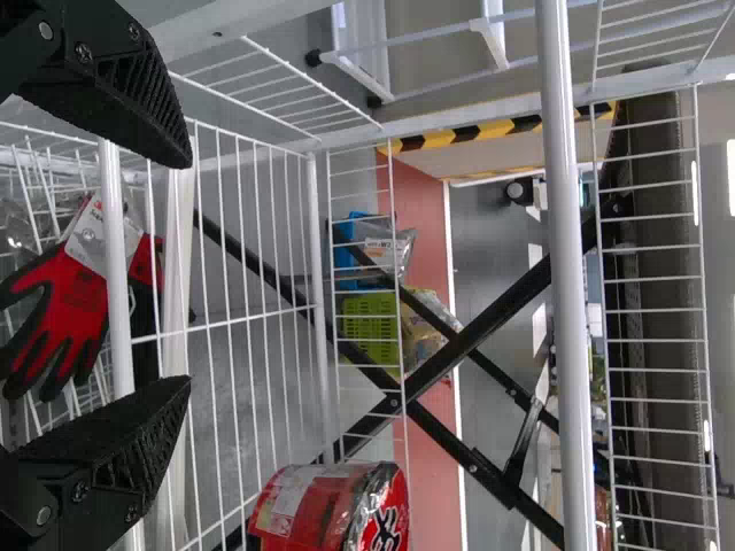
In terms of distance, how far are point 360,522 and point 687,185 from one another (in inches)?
15.50

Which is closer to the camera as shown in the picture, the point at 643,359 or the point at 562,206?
the point at 562,206

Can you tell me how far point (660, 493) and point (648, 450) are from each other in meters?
0.04

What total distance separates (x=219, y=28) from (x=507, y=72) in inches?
52.62

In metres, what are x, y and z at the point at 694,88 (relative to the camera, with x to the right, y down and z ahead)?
(0.273, -0.152, 0.373)

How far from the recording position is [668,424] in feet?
1.31

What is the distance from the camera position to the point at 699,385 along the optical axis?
38.7cm

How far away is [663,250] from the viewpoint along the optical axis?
1.281 feet

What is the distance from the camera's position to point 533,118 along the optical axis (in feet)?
4.62

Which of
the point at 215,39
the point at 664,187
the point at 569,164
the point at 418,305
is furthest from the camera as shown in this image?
the point at 418,305

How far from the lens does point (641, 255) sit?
403mm

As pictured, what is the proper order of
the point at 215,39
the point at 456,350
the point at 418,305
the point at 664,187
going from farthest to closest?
the point at 418,305 > the point at 456,350 > the point at 664,187 > the point at 215,39

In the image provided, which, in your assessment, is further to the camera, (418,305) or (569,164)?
(418,305)

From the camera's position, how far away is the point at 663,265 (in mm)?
392

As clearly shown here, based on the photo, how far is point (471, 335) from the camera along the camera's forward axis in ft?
2.14

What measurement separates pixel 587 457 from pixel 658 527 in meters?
0.33

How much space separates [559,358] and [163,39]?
10.51 inches

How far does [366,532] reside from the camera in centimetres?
37.9

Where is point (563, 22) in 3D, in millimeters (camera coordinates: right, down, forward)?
(78, -99, 178)

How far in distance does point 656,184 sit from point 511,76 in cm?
113.7

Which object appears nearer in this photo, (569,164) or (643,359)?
(569,164)

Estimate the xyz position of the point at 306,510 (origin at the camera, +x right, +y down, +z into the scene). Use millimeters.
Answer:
(-51, 202, 378)

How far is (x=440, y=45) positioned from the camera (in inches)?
58.08
